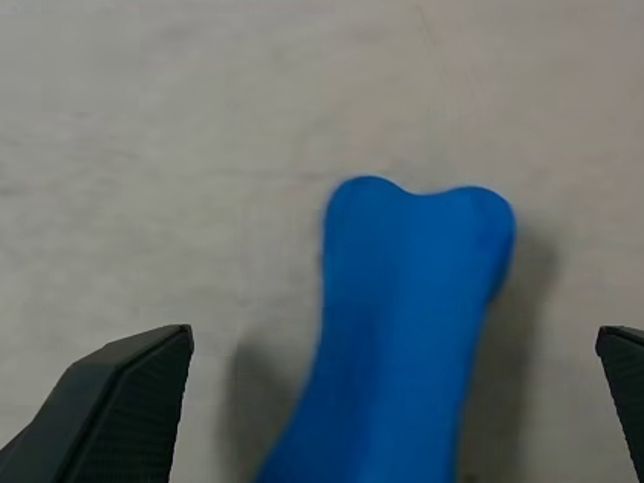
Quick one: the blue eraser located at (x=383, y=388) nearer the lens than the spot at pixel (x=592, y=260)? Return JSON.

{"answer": true}

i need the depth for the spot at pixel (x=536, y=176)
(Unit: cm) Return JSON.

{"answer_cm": 13.3}

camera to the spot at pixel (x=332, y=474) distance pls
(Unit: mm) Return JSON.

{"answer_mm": 94}

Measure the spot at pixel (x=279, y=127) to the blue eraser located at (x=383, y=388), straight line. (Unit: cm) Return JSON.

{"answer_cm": 7.3}

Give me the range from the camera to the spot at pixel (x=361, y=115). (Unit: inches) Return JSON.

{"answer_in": 5.8}

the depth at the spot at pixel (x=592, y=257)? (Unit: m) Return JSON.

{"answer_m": 0.123}

